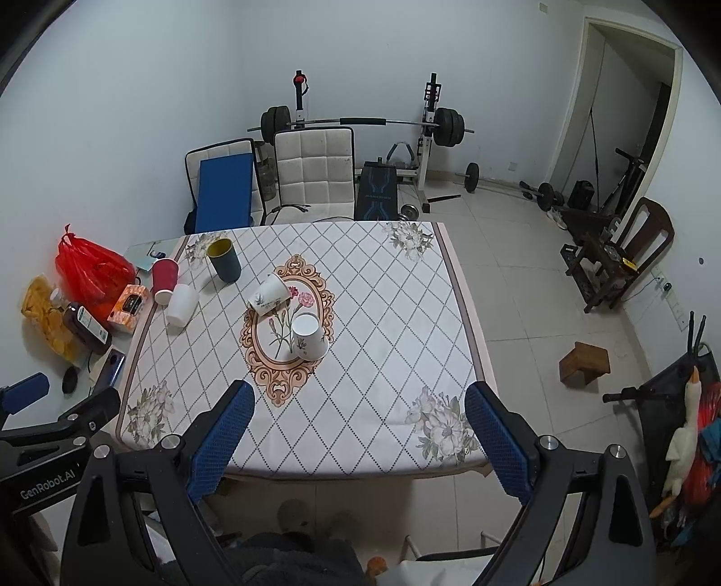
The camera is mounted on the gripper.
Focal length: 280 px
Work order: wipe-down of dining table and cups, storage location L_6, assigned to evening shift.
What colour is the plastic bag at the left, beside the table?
Red
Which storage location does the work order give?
L_6
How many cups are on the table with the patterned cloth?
There are five cups on it.
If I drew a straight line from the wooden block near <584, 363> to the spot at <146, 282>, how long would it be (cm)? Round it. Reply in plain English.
Looks like 198 centimetres.
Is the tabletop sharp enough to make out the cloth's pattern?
Yes, the tabletop is in focus and the pattern is clear.
